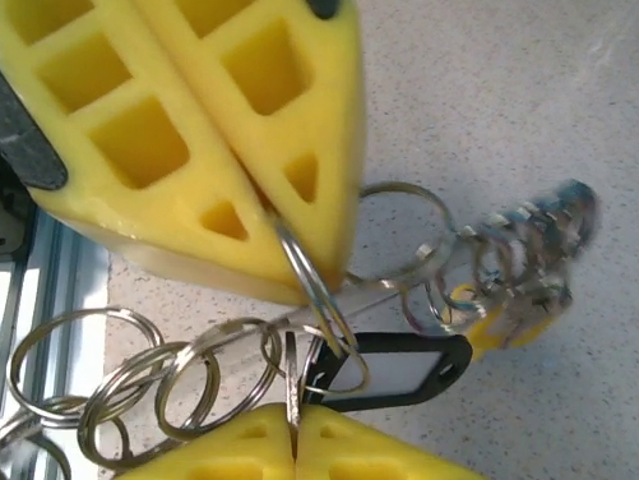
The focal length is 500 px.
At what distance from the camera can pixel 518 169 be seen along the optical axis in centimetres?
42.8

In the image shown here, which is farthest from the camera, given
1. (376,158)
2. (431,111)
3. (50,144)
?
(431,111)

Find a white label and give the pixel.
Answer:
[390,370]

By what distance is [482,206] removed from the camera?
0.401 meters

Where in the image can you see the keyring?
(140, 375)

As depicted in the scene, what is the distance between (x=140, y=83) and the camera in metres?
0.066

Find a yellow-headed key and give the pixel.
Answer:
(506, 321)

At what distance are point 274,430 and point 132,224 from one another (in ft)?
0.131

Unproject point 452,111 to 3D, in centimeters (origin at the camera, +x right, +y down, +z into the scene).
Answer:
(11.9, -11.6, 46.0)

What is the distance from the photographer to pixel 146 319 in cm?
30.7

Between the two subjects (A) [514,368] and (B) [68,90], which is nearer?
(B) [68,90]

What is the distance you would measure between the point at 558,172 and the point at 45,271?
1.335ft

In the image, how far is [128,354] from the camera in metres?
0.301

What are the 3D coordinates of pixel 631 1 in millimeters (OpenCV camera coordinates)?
(359, -274, 596)

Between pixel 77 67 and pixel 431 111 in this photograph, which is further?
pixel 431 111

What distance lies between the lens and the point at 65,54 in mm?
65

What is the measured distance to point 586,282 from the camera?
370 millimetres

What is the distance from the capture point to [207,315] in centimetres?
32.3

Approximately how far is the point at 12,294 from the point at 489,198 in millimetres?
356
